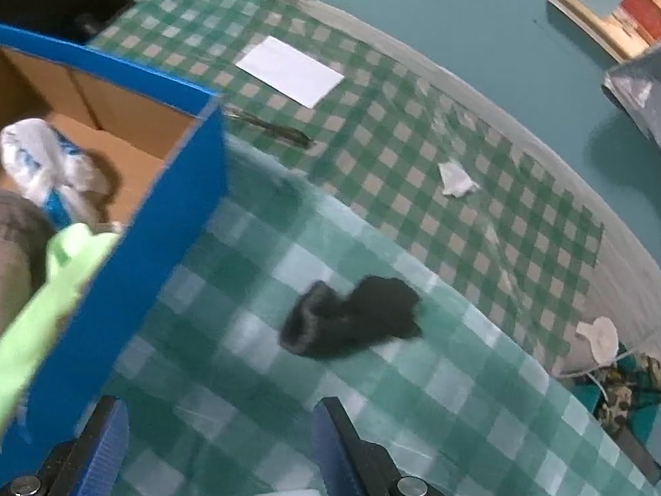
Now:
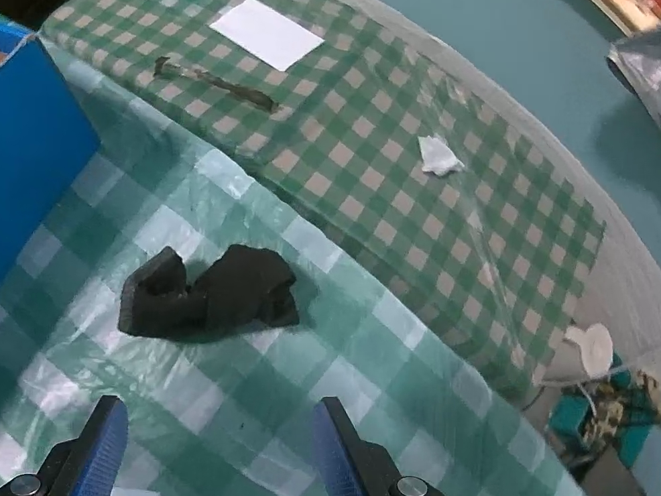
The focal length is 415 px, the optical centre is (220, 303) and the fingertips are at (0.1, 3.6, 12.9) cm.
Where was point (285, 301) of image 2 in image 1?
[410, 318]
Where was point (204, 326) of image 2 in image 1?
[356, 343]
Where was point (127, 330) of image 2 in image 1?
[301, 352]
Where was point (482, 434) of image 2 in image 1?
[544, 408]
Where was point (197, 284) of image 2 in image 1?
[344, 310]
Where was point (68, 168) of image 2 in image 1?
[203, 212]
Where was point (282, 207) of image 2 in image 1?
[390, 243]
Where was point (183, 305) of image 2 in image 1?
[344, 327]
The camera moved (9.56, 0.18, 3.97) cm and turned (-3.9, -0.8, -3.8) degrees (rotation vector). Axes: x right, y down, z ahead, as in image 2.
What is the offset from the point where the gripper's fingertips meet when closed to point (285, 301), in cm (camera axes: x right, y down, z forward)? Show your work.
Match in image 1: (410, 318)
Lens distortion: too large to triangulate
Depth by eye ≈ 21.2 cm
Right of the camera = (x - centre x) · depth / focal length = (285 - 220) · 21.2 / 415 = 3.3 cm
Down from the camera = (y - centre y) · depth / focal length = (301 - 303) · 21.2 / 415 = -0.1 cm
From the fingertips = (right, down, depth) - fingertips = (3.3, -0.1, 21.2) - (0.1, 3.6, 12.9) = (3.2, -3.7, 8.3) cm
Between the fingers? no
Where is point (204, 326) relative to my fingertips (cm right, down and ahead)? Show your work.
Match in image 1: (356, 343)
Lens distortion: small
With the camera's turn undone = (356, 343) rotated by (3.9, 0.8, 3.8) degrees = (360, 324)
Disparity in x = 360 - 204 = 156 px
Pixels from centre = 360 - 220 = 140 px
Depth = (focal length · move right - pixels from centre · move ahead) / disparity = (415 · 9.56 - 140 · 3.97) / 156 = (3967.4 - 555.8) / 156 = 3411.6 / 156 = 21.9 cm
Right of the camera = (x - centre x) · depth / focal length = (204 - 220) · 21.9 / 415 = -0.8 cm
Down from the camera = (y - centre y) · depth / focal length = (326 - 303) · 21.9 / 415 = 1.2 cm
From the fingertips = (right, down, depth) - fingertips = (-0.8, 1.2, 21.9) - (0.1, 3.6, 12.9) = (-0.9, -2.4, 9.0) cm
Between the fingers? no
